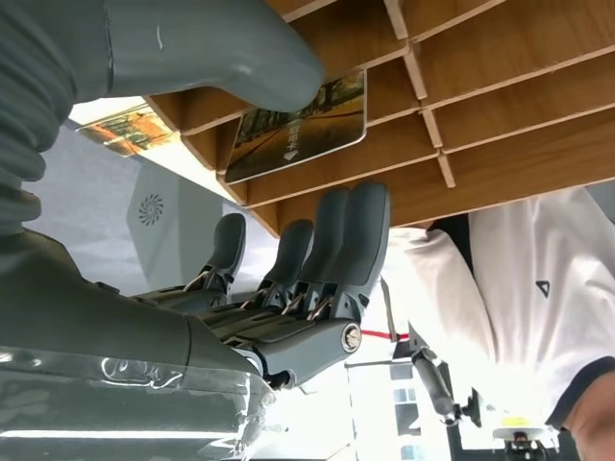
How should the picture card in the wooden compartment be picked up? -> Pinch it gently by its edges.
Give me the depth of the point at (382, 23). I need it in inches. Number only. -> 5.3
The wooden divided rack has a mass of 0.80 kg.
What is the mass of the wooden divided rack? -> 0.80 kg
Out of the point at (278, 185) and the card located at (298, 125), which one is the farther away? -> point at (278, 185)
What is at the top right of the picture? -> It is a wooden rack divided into compartments.
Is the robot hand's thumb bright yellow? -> No, the thumb is dark grey.
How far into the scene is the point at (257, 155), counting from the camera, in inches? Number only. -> 5.3
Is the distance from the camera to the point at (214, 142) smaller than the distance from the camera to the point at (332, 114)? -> No
